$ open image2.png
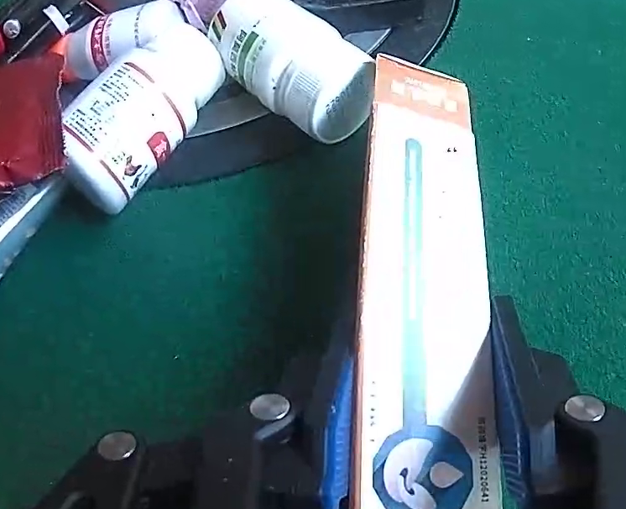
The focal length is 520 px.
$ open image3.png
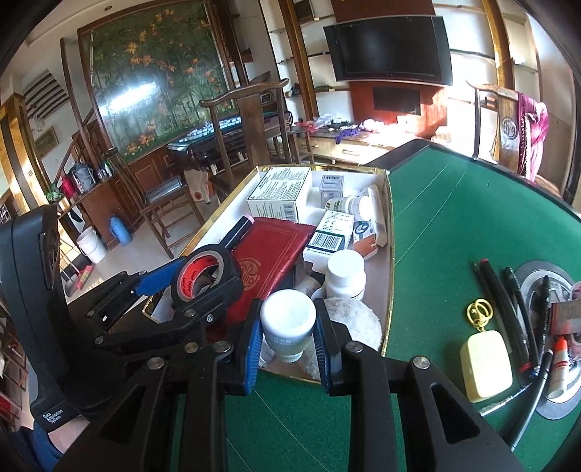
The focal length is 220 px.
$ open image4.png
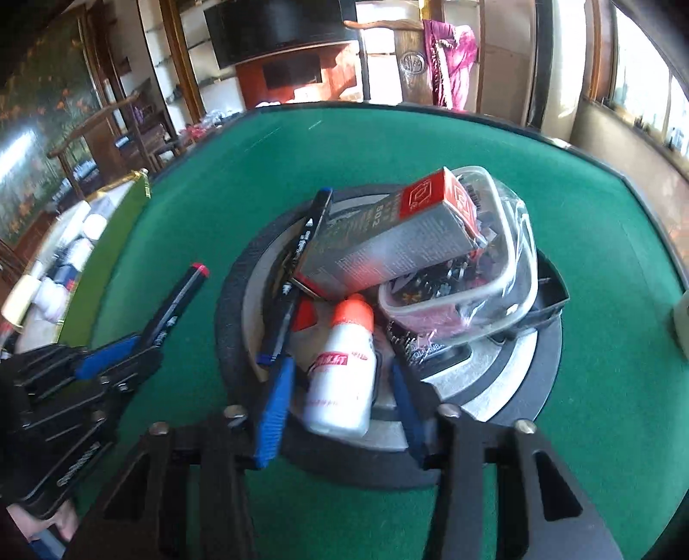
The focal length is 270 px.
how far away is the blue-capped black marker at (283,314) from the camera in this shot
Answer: about 143 mm
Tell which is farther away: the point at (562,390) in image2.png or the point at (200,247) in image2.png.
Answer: the point at (200,247) in image2.png
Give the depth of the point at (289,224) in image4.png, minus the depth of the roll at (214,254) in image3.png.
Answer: 38 mm
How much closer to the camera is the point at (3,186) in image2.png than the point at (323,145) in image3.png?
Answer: 2123 mm
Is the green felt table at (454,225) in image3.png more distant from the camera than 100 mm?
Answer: yes
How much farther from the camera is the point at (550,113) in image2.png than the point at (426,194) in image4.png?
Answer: 70 mm
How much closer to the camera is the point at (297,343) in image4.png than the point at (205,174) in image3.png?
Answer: 1885 mm
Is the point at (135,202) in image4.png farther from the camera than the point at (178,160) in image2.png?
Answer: yes
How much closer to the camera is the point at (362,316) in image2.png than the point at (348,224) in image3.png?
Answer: 145 mm
